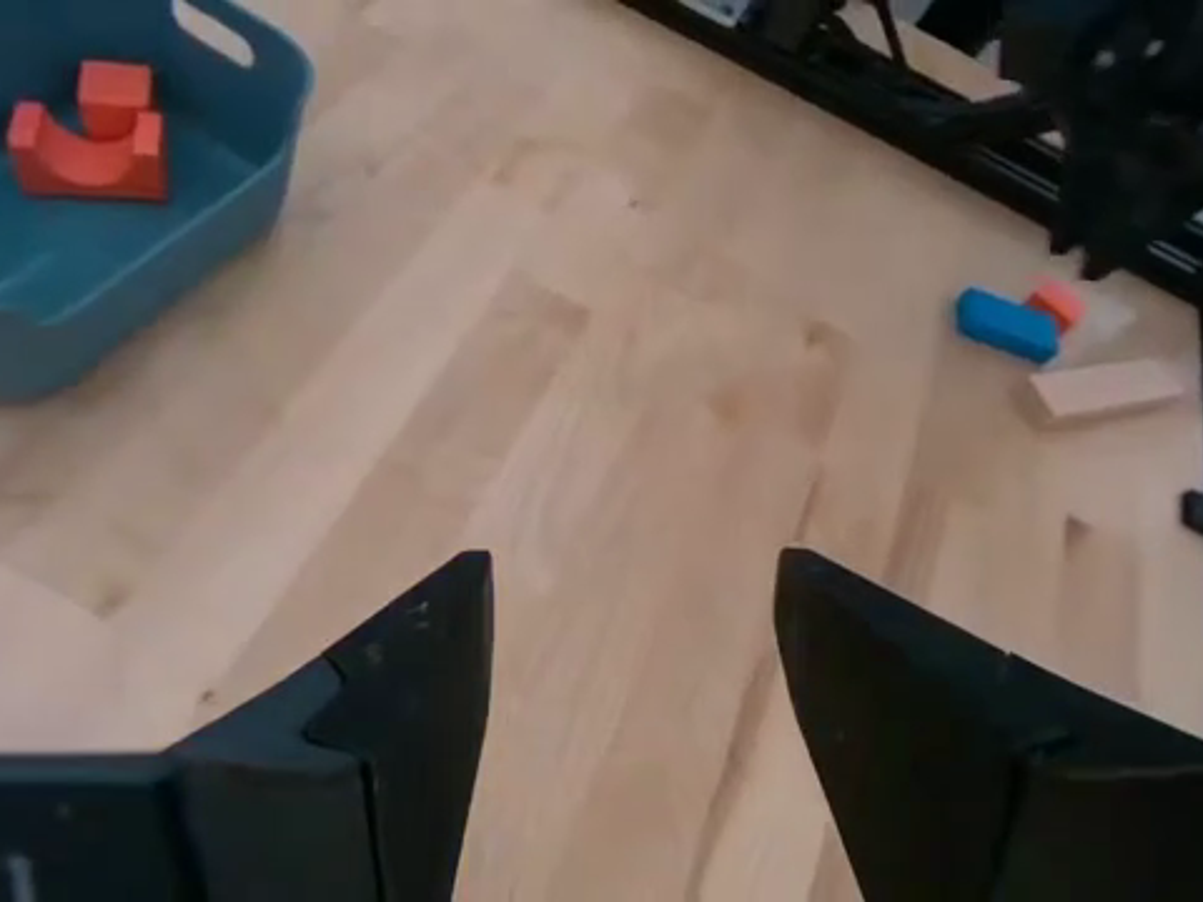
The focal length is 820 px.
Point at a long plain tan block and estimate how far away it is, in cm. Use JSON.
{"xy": [1081, 397], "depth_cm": 47.8}
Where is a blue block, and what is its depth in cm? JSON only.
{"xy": [1003, 324], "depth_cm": 49.0}
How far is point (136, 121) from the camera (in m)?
0.38
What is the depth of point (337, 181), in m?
0.43
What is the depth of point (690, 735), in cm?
32.9
